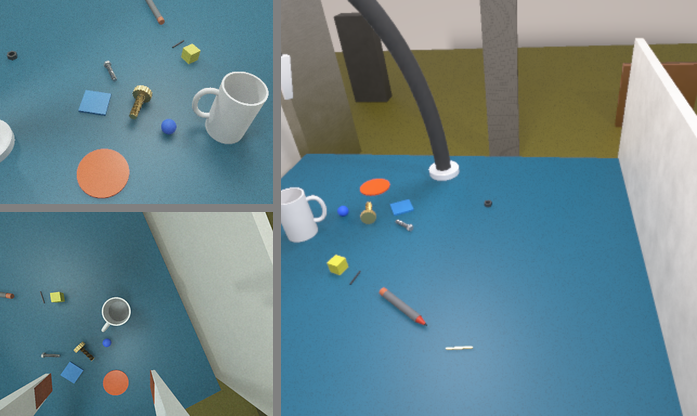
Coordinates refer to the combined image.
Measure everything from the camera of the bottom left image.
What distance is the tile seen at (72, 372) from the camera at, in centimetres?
45.0cm

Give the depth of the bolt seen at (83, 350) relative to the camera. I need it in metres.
0.433m

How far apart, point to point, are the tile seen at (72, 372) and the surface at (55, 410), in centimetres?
14.2cm

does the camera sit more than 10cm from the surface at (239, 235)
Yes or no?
yes

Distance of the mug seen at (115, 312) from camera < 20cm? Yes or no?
no

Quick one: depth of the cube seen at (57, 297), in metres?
0.419m

